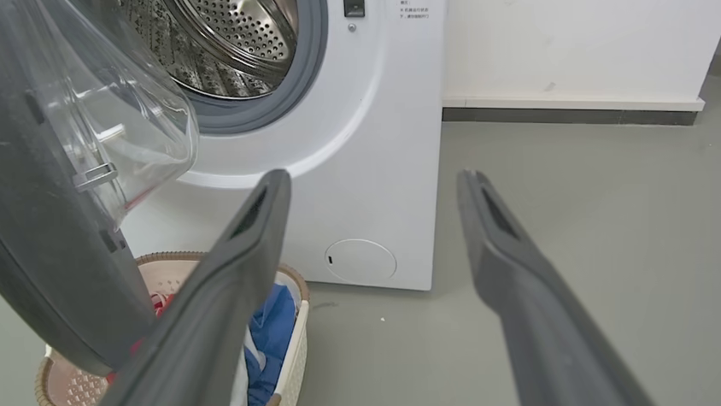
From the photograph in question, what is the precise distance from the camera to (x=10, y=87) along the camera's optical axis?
0.555 feet

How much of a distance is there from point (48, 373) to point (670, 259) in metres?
0.965

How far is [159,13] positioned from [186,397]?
0.902 m

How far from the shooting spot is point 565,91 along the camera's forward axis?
3.422 ft

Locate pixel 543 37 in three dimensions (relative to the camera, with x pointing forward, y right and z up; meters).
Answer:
(0.962, 0.437, 0.396)

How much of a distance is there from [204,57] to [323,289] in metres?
0.518

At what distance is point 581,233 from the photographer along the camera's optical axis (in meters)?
0.822

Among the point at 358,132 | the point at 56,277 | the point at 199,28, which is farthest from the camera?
the point at 199,28

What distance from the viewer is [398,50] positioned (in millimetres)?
439

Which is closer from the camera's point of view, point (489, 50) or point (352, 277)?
point (352, 277)

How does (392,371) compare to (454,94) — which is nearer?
(392,371)

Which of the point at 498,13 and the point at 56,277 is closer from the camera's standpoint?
the point at 56,277

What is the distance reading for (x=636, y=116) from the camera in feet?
3.502

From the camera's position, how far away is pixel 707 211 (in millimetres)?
842

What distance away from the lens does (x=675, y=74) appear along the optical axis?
983mm

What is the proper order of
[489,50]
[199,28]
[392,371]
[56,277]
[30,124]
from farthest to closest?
[489,50] → [199,28] → [392,371] → [56,277] → [30,124]

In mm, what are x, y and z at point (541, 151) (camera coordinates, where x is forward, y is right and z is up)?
(1026, 446, 127)

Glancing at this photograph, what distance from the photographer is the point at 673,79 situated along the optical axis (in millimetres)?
992

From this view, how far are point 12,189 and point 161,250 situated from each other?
59.7 cm

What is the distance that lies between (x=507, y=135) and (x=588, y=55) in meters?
0.267

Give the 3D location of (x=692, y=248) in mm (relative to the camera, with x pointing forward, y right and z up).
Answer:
(776, 618, -85)

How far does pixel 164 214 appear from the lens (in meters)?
0.674

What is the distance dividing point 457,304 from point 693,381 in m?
0.343
